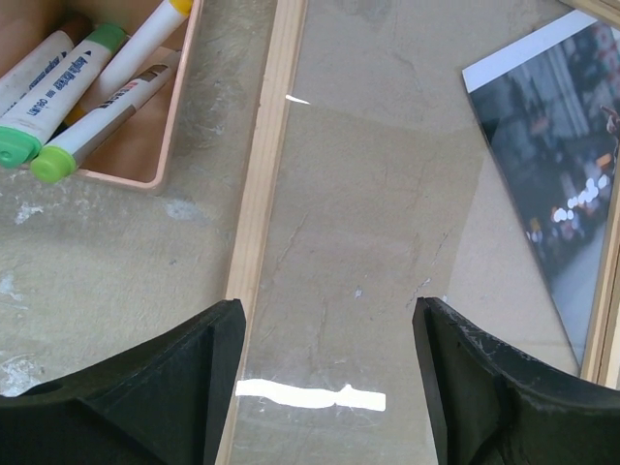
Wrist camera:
**Question:** What is the depth separation between the point at (x=567, y=428) and the point at (x=316, y=84), the farther of the two (metres)? Digits only.
**Answer:** 0.219

**Question:** What is the depth separation between the point at (x=144, y=242) and the point at (x=526, y=247), the farther of the two (metres)? Digits only.
**Answer:** 0.081

**Question:** What is the depth separation between the point at (x=233, y=397) and the point at (x=557, y=138), the farther of the two (metres)? Digits only.
**Answer:** 0.064

**Question:** What is the true 3D distance from the point at (x=567, y=428) to the point at (x=316, y=84) (metres)? Digits only.
**Answer:** 0.250

**Question:** Guess how far the point at (x=309, y=135) is from the lens. Use metres. Digits only.
**Answer:** 0.267

**Question:** Determine the distance from the point at (x=526, y=247) to the point at (x=309, y=135). Use metres. Digits only.
**Answer:** 0.199

